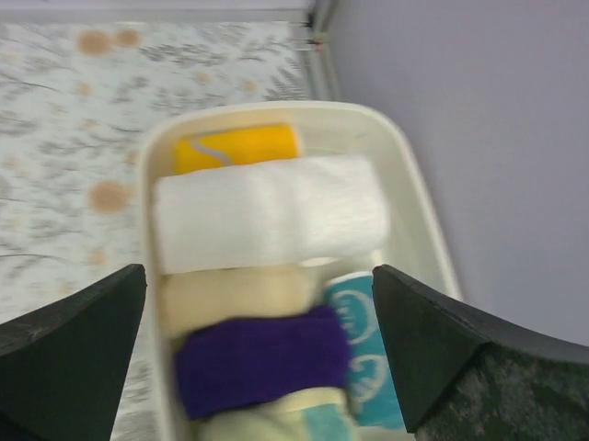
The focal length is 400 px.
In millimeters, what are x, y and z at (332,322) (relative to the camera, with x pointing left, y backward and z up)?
(-33, -361, -91)

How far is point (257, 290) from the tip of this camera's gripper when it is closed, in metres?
0.213

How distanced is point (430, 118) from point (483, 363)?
35.6 cm

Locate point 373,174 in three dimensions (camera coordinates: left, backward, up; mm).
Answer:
(-72, -381, 43)

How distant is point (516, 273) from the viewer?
322mm

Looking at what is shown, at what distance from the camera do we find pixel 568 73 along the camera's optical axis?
0.266 m

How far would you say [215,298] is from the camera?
347 millimetres

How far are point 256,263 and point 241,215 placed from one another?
5.0cm

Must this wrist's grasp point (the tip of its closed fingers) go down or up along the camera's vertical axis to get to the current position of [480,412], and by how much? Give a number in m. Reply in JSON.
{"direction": "down", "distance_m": 0.018}

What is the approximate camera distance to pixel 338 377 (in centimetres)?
34.5

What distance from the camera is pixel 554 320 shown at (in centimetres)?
29.5

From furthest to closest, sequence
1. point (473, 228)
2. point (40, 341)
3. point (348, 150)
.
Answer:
point (348, 150), point (473, 228), point (40, 341)

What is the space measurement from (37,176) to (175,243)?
0.673ft

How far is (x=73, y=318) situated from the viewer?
89 mm

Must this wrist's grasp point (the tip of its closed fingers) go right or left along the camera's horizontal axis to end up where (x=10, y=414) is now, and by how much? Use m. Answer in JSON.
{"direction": "left", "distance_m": 0.036}

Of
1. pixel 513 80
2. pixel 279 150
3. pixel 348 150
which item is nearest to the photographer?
pixel 513 80

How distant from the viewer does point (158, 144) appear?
1.204 ft

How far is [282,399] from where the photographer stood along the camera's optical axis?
343mm

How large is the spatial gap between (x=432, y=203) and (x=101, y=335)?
1.191 ft

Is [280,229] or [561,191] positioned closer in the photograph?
[561,191]

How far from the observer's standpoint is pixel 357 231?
0.366m

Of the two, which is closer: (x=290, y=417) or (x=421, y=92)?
(x=290, y=417)

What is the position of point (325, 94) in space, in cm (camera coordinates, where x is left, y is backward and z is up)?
(-3.9, -53.3, 16.7)

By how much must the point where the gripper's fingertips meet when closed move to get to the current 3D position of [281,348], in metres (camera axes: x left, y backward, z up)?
(-0.002, -0.192, -0.091)

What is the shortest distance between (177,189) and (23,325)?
247 millimetres

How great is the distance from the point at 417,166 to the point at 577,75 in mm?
157

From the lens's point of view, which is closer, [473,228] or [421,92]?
[473,228]
